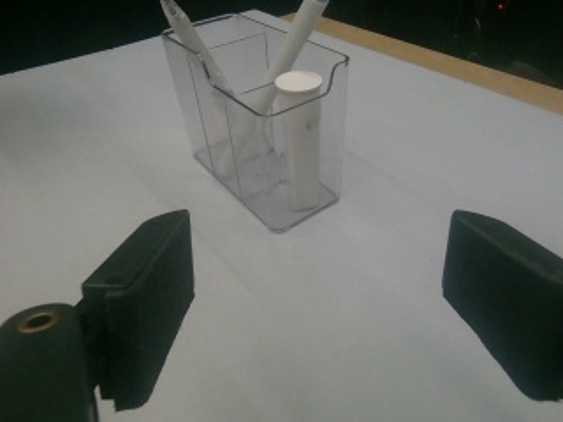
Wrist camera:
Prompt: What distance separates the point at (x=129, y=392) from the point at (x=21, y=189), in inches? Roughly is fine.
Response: Looks like 12 in.

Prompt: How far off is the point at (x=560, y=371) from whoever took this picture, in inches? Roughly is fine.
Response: Approximately 3 in.

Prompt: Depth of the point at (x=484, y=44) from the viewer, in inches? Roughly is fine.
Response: About 73 in from the camera.

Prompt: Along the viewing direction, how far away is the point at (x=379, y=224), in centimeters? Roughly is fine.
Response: It's roughly 26 cm from the lens.

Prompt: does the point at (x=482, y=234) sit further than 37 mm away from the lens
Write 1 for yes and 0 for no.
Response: 1

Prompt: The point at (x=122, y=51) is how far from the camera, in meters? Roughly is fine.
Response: The camera is 0.53 m from the point at (x=122, y=51).

